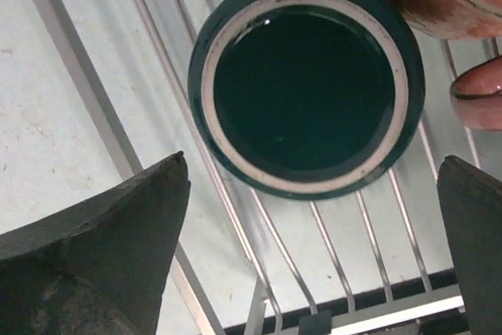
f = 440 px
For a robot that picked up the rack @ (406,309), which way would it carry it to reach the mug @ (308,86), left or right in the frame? left
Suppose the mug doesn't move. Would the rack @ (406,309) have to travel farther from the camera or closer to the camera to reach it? closer
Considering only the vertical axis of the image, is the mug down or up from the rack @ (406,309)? up
